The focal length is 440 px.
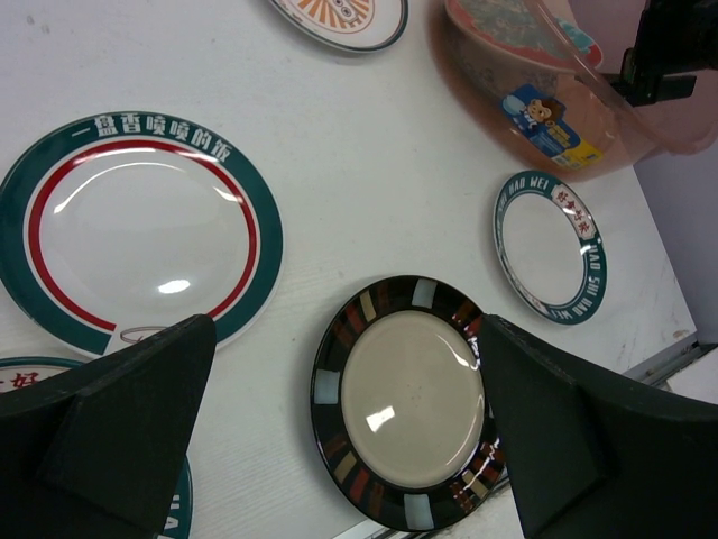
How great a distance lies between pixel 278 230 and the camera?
0.38m

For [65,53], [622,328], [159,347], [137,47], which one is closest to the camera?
[159,347]

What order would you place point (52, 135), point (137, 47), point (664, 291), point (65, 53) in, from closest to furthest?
point (52, 135) → point (65, 53) → point (137, 47) → point (664, 291)

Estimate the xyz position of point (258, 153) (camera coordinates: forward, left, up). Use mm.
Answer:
(402, 95, 112)

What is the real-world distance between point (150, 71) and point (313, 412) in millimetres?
318

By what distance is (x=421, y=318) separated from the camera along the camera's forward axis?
42.6cm

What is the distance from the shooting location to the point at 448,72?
0.56m

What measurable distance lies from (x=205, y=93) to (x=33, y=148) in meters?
0.15

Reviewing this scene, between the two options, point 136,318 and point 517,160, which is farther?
point 517,160

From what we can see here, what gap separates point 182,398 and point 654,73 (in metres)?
0.52

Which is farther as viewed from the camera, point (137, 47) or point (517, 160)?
point (517, 160)

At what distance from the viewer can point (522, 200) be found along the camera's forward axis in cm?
55.5

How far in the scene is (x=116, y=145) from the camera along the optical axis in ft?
1.09

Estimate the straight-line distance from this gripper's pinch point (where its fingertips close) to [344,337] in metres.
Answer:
0.23

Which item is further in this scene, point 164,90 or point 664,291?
point 664,291

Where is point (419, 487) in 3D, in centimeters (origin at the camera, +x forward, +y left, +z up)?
(37.9, -4.9, -18.4)

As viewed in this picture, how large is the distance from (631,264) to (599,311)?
0.12 meters

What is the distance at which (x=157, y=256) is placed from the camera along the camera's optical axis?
33.3 centimetres

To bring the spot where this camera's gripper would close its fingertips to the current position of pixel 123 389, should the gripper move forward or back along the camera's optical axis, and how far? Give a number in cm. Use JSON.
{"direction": "back", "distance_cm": 5.7}

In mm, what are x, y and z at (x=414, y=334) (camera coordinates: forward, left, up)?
(421, -50, -56)

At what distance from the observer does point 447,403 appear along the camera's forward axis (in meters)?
0.42

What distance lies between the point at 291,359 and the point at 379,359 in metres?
0.08

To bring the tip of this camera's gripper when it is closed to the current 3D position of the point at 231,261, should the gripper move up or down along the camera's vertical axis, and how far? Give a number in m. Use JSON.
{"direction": "up", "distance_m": 0.028}

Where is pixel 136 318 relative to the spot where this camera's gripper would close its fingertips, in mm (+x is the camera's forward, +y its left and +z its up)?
(165, 157, -14)

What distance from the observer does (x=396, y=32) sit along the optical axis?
50.6 cm

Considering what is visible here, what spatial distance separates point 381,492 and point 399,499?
18 millimetres

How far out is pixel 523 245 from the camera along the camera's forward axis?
1.761ft
